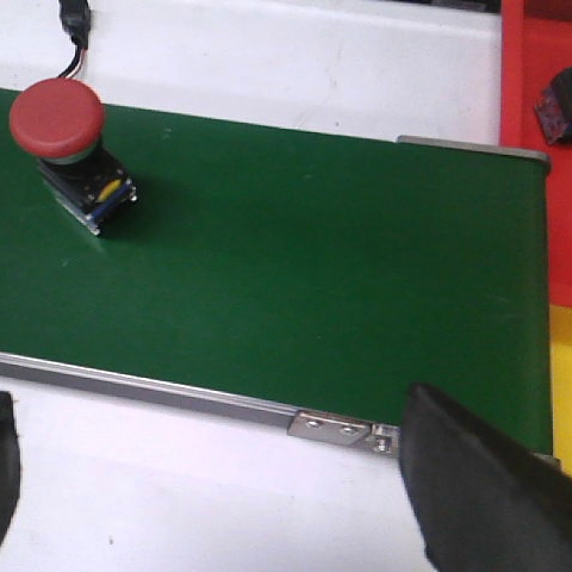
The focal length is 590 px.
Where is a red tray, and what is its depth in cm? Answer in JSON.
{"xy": [546, 32], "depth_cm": 41.9}
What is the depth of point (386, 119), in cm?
39.9
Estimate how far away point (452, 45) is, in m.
0.420
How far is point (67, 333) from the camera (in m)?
0.279
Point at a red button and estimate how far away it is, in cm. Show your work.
Location: (58, 113)
Edge pixels: (10, 117), (104, 117)
Size in the image = 104 - 10 = 94 px
Actual size ≈ 3.5 cm
Distance = focal length × actual size / size in the image = 590 × 3.5 / 94 = 22.0 cm
